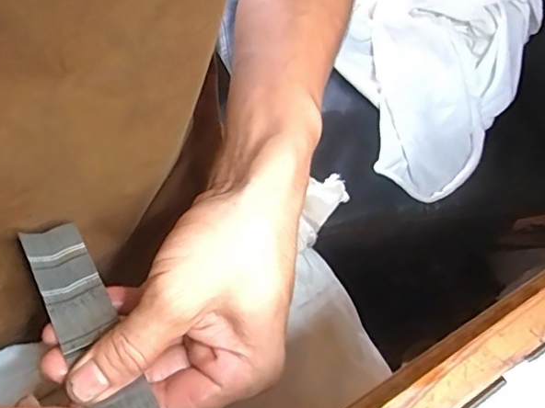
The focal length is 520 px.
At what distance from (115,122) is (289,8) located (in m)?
0.13

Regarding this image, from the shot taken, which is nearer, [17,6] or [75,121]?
[17,6]

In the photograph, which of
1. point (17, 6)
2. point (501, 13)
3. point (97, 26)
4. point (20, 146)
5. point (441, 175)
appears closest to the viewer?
point (17, 6)

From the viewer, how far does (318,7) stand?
0.32 m

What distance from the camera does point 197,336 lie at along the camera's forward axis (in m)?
0.25

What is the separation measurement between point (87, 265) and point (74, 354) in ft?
0.17

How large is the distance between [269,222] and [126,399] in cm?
10.1

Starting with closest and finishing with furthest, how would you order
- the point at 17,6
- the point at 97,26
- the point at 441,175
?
the point at 17,6
the point at 97,26
the point at 441,175

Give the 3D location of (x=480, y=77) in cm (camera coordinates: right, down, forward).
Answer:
(31.2, -19.2, 77.0)

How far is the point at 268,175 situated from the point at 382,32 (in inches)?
24.60

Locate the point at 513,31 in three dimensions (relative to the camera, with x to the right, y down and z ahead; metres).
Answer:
(0.372, -0.268, 0.785)

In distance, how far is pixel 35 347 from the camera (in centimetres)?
34.9

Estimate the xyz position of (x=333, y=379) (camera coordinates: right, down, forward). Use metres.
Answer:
(0.051, 0.146, 0.453)

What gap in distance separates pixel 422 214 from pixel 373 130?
0.441 feet

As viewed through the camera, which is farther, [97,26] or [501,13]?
[501,13]

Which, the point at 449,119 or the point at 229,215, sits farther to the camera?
the point at 449,119

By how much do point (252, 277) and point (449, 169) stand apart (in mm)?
529

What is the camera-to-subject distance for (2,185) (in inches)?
11.53

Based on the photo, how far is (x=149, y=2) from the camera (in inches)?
10.01

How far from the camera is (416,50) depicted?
29.45 inches

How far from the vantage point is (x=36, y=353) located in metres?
0.35

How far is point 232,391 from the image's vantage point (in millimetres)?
239

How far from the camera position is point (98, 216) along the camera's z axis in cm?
32.4
